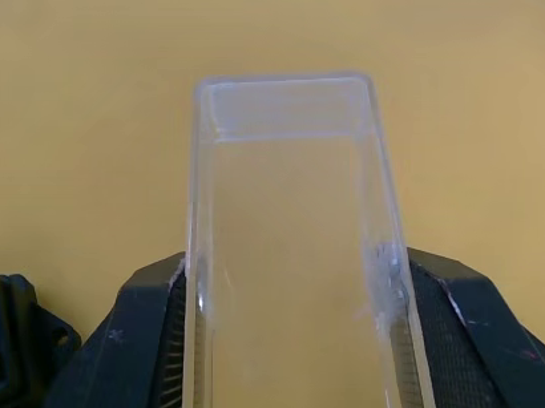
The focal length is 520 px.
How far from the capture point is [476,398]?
0.208 feet

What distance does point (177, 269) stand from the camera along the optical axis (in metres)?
0.083

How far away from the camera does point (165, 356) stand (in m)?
0.064

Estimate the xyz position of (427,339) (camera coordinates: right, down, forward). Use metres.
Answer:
(0.023, 0.020, 0.078)

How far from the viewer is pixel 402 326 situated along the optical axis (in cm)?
8.3

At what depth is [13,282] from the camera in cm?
14.5

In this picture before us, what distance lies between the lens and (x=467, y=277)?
7.7cm

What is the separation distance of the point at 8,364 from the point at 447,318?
10.6cm

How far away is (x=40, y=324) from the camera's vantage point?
0.144 m

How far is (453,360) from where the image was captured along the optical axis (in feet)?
0.228

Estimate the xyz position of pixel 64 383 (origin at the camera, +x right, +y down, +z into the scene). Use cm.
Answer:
(-2.4, 2.1, 6.0)

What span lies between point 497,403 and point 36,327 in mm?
123
